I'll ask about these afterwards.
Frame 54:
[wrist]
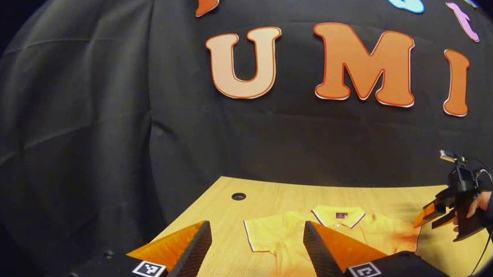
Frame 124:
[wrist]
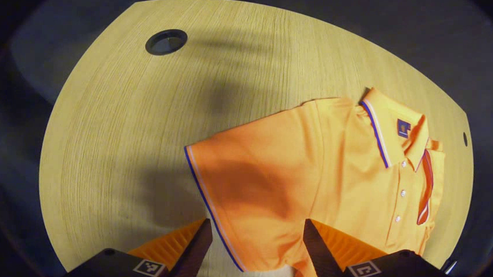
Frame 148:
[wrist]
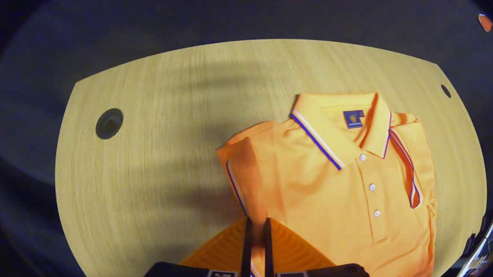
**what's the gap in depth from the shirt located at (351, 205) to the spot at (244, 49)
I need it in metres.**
Roughly 0.102 m farther from the camera.

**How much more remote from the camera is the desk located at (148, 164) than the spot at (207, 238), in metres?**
The gap is 0.033 m.

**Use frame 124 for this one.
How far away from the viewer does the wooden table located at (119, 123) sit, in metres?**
I'd estimate 0.153 m.

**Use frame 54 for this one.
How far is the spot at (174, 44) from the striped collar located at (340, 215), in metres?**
The distance is about 0.983 m.

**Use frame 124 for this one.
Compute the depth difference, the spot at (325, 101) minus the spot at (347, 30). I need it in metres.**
Just about -0.057 m.

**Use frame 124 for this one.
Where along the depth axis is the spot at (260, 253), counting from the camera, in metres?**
0.144 m or so.

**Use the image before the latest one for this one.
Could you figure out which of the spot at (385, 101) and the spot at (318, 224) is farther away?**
The farther one is the spot at (385, 101).

